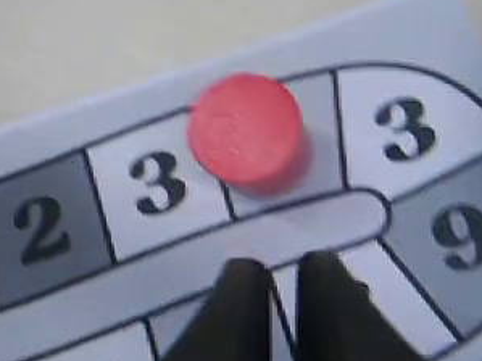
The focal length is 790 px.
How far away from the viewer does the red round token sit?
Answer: roughly 23.0 centimetres
